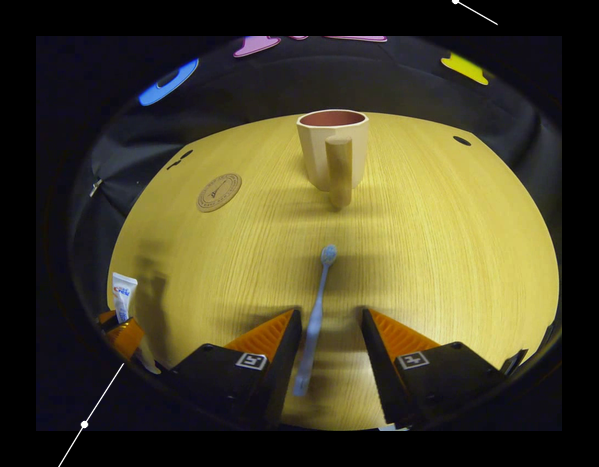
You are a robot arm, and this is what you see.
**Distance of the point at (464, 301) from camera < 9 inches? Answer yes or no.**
Yes

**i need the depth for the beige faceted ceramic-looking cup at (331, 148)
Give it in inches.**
4.6 inches

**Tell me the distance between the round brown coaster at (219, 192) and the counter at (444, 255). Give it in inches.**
13.2 inches

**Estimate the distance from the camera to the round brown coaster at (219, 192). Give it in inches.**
10.6 inches

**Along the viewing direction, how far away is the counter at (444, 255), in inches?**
5.5 inches

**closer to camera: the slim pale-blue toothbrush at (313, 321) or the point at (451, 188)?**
The slim pale-blue toothbrush at (313, 321)

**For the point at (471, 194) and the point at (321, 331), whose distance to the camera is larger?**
The point at (471, 194)

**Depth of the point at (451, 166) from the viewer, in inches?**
8.1 inches

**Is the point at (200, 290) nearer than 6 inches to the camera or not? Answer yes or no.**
No

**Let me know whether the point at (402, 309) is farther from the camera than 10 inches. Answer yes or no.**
No

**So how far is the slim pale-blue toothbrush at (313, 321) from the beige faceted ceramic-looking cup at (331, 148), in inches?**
6.5 inches

